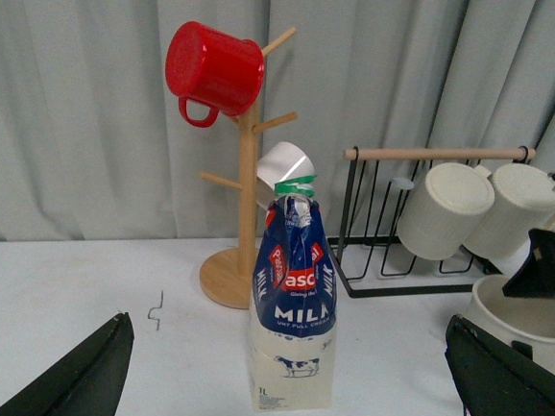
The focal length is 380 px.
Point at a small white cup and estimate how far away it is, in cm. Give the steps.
Position in the image: (284, 162)
Opposite edges: (255, 188), (303, 152)
Apparent size = sqrt((303 - 255)**2 + (188 - 152)**2) = 60 px
True size ~ 7.4 cm
Distance from the camera = focal length * true size / apparent size = 380 * 7.4 / 60 = 46.9 cm
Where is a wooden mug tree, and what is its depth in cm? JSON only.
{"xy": [225, 274], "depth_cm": 51.9}
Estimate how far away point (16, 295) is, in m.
0.499
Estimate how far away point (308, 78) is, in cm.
46.1
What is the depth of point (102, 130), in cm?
48.9
